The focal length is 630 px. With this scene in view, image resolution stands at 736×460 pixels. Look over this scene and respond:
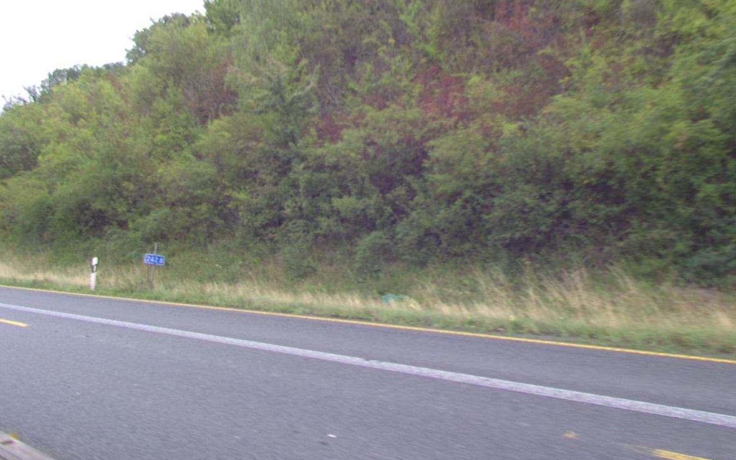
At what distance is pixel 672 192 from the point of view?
11495 millimetres

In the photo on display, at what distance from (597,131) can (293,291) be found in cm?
803

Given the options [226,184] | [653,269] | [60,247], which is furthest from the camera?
[60,247]

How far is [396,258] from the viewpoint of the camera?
15401 mm

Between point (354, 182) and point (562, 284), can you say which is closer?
point (562, 284)

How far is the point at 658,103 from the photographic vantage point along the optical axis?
1100cm

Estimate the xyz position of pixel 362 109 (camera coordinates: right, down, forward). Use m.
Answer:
(-0.19, -3.82, 20.64)

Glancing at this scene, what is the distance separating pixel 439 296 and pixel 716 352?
5671mm

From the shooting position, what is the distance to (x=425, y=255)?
49.2 ft

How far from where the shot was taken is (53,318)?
514 inches

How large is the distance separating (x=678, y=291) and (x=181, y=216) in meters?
16.2

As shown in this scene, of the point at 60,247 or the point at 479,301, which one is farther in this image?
the point at 60,247

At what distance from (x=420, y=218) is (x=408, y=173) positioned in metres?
1.72

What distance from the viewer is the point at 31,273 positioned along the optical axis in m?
26.7

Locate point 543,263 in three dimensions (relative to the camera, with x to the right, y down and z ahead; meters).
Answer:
(3.62, 0.68, 12.93)

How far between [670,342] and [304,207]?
1094 centimetres

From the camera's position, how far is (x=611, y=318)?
10211 millimetres

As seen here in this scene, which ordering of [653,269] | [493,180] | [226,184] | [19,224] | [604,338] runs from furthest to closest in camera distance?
[19,224]
[226,184]
[493,180]
[653,269]
[604,338]

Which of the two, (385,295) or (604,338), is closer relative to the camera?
(604,338)

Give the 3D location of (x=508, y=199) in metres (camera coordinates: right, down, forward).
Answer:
(2.94, -0.63, 13.19)

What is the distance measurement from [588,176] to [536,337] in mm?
4442

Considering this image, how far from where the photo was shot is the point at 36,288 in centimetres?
2186

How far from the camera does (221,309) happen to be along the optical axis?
14.5 metres
